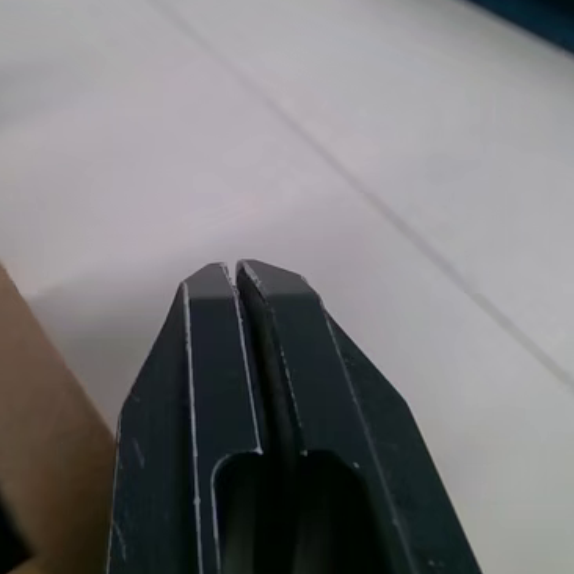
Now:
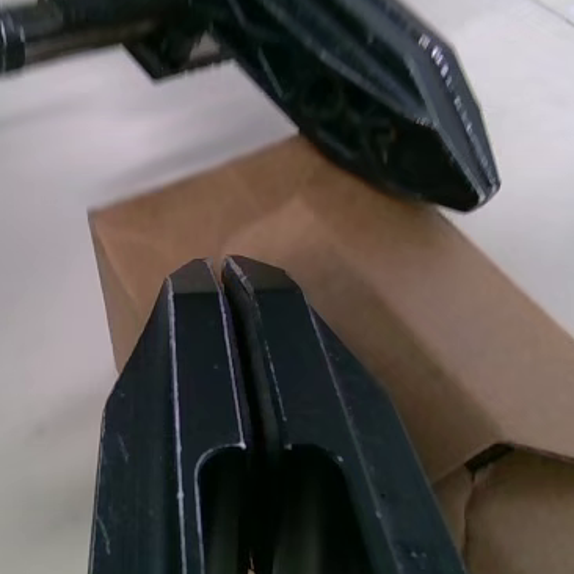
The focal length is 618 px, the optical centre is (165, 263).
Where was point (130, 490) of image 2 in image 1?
on the gripper
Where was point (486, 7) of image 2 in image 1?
[203, 83]
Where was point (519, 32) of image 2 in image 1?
[229, 112]
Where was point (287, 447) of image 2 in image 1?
on the gripper
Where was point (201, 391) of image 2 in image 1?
on the gripper
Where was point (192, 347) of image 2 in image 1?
on the gripper
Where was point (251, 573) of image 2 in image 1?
on the gripper
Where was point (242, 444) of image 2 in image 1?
on the gripper
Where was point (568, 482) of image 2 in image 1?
out of view
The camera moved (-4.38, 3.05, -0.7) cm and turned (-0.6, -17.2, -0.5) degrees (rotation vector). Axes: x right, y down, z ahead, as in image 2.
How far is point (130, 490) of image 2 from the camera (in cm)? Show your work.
Same point in image 1: it moves with the camera, so can't triangulate
Depth ≈ 5.8 cm
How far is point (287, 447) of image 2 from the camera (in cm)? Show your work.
Same point in image 1: it moves with the camera, so can't triangulate
Depth ≈ 5.9 cm
